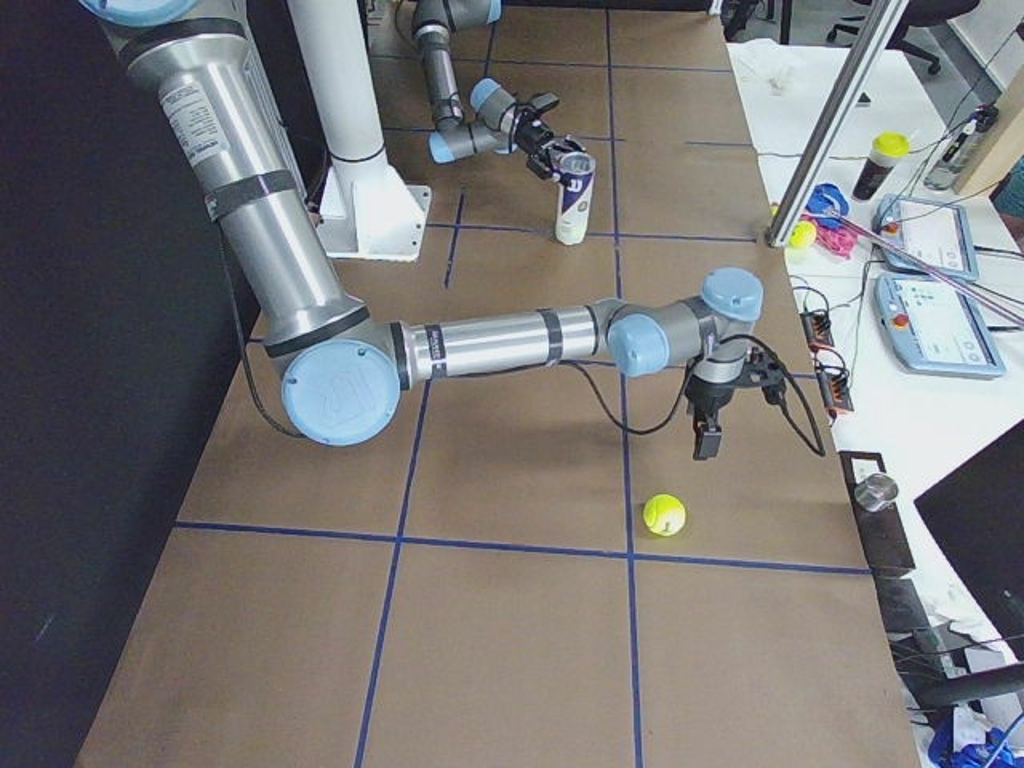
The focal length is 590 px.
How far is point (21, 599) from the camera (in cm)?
82.5
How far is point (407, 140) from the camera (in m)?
1.695
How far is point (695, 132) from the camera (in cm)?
171.6
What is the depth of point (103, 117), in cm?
87.8
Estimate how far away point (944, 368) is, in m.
1.329
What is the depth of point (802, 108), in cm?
197.2
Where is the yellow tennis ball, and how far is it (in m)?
(664, 514), 0.986 m
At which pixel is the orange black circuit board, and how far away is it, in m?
(816, 324), 1.380 m
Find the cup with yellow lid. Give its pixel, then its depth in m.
(887, 148), 1.562 m
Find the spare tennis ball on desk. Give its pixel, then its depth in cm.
(802, 234), 154.5 cm
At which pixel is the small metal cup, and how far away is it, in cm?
(877, 492), 108.2 cm
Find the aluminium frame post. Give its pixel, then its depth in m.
(876, 26), 1.024 m
